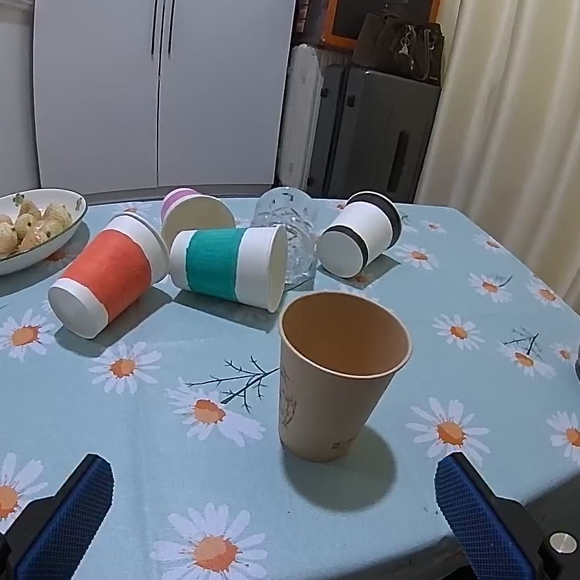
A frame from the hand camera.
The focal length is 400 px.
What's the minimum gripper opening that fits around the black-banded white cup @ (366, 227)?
6.0cm
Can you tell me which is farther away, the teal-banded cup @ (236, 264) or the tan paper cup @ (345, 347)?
The teal-banded cup
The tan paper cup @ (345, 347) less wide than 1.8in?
No
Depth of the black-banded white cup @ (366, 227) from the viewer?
39.5cm
